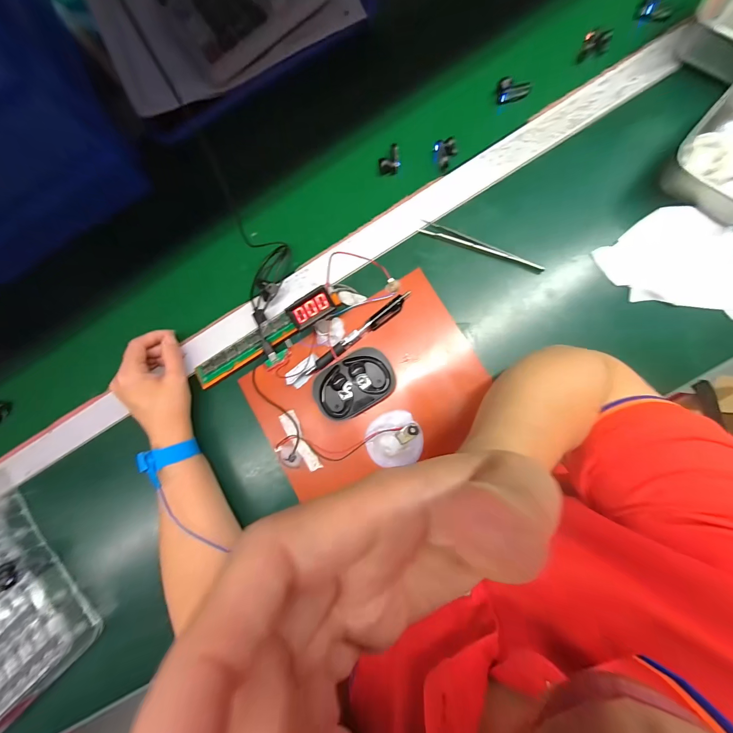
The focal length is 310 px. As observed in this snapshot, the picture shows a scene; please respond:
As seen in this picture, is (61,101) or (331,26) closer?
(61,101)

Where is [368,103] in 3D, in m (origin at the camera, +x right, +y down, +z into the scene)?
(0.002, -0.332, 0.390)

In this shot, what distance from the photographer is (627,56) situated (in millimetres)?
352

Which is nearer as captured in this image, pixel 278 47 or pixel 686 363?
pixel 686 363

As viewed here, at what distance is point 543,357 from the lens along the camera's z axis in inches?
9.95

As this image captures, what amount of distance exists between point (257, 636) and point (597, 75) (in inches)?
22.25

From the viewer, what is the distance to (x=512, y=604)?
219mm

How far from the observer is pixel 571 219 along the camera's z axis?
34.8cm

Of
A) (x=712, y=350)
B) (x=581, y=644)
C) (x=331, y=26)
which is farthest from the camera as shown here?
(x=331, y=26)

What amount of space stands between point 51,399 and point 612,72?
92.0 cm

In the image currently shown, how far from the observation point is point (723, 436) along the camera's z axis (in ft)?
0.654

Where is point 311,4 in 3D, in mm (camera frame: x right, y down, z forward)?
(-65, -428, 364)

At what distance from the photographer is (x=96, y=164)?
391 millimetres

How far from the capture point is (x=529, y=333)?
0.364 metres

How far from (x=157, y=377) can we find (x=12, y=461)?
10.06 inches

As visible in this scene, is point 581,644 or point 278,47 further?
point 278,47

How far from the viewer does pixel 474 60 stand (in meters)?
0.378

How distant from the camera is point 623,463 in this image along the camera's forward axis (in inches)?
8.11

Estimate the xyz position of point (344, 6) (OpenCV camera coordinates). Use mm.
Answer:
(-26, -430, 369)

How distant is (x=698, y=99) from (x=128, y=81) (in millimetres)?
644

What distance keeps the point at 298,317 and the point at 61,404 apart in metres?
0.531

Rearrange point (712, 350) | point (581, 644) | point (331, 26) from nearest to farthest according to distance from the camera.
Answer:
point (581, 644), point (712, 350), point (331, 26)

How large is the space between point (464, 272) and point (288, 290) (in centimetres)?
22.0
